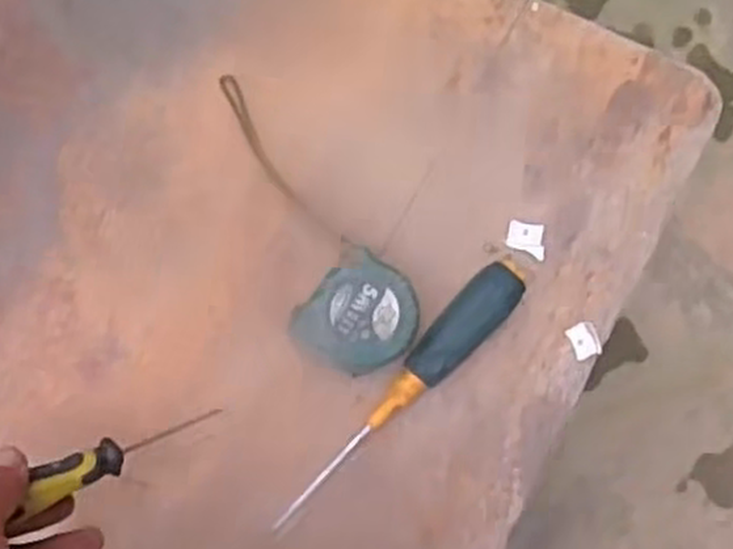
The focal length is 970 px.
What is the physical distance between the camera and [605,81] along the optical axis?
0.620m

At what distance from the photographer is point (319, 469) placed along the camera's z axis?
1.909 feet

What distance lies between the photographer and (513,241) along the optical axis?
608 millimetres

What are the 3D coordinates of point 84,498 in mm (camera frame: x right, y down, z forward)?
(-167, 133, 568)

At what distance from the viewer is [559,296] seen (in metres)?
0.615

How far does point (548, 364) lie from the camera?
0.613 meters

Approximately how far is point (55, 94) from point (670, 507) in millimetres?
859

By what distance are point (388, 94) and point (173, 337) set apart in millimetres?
198

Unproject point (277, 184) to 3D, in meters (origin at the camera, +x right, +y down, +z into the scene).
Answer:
(-0.054, -0.055, 0.589)

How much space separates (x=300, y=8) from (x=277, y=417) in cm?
24.8

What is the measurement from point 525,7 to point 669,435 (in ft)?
2.206

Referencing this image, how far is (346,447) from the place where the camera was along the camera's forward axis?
23.00 inches

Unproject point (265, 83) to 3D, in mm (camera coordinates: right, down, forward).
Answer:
(-61, -116, 588)

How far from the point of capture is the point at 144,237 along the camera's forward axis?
1.892 feet

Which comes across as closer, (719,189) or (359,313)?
(359,313)

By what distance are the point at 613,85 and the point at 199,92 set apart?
261 mm

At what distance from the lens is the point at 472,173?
1.994ft

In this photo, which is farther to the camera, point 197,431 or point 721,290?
point 721,290

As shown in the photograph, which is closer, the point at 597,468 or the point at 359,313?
the point at 359,313

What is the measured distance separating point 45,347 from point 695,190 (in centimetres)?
83.2

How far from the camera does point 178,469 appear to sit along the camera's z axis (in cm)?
58.0
